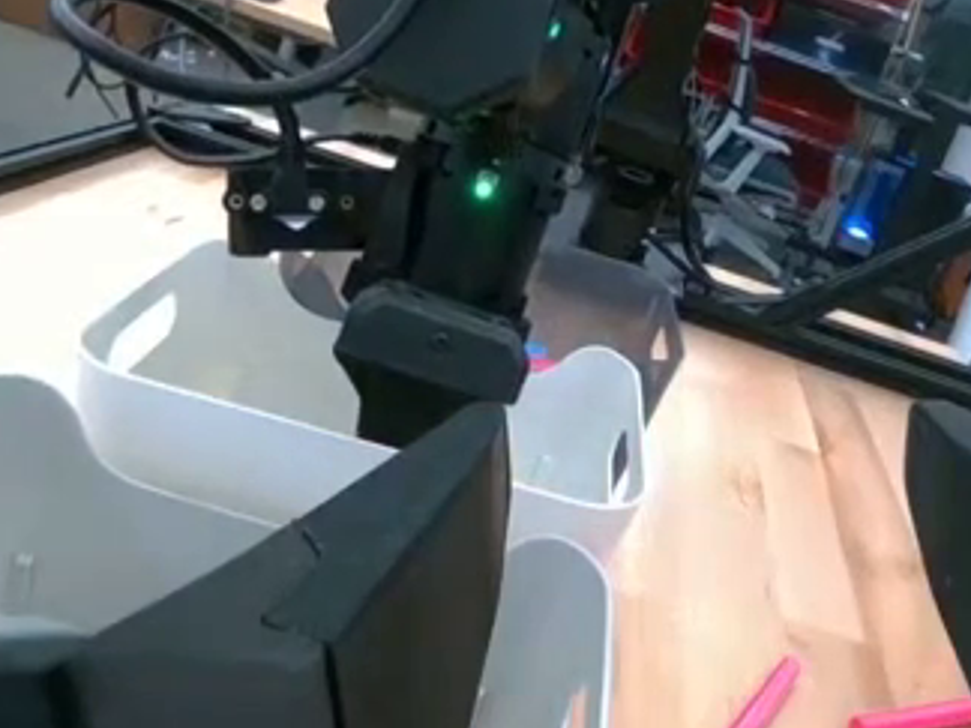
The horizontal and vertical correction to target the pink marker at pixel 876,726 is 0.09 metres right and 0.24 metres down.
In the gripper's forward direction, the gap from the tips to the pink marker at pixel 876,726 measures 0.20 metres.
